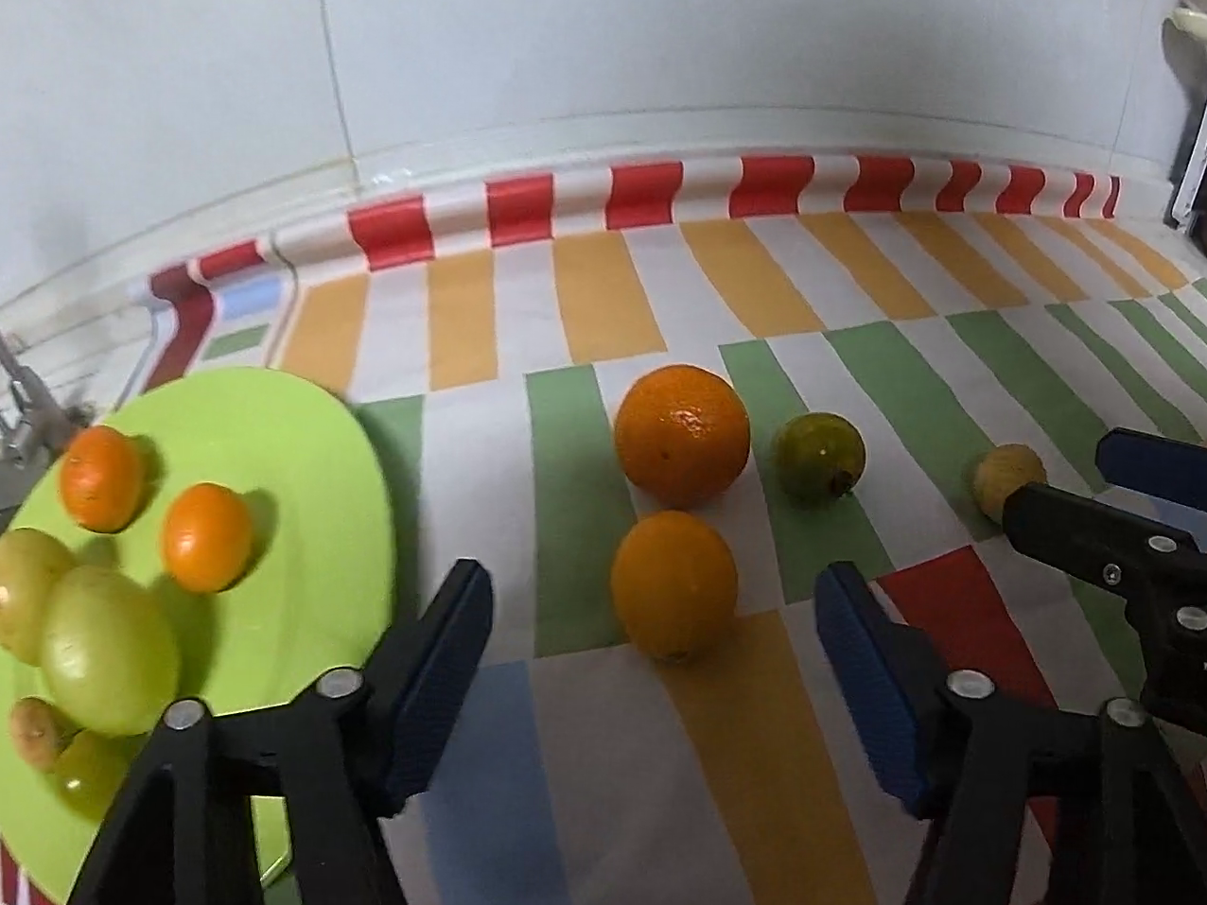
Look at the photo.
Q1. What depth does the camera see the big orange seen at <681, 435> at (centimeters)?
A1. 16.0 cm

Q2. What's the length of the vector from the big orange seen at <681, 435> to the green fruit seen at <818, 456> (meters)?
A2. 0.042 m

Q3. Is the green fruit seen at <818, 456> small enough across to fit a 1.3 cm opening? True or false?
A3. false

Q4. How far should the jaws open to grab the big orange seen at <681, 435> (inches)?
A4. 1.6 in

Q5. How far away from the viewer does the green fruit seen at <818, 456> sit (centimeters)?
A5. 16.7 cm

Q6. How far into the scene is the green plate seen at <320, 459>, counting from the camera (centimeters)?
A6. 17.1 cm

